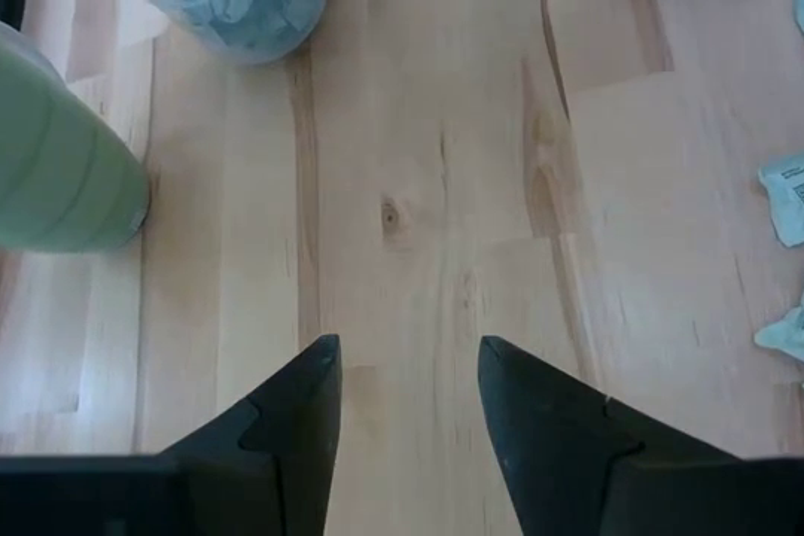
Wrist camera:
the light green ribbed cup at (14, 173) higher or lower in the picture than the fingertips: higher
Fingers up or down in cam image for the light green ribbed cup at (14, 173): up
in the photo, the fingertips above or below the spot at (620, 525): above
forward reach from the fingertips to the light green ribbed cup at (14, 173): 9.8 centimetres
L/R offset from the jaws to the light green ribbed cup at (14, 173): left 15.3 centimetres
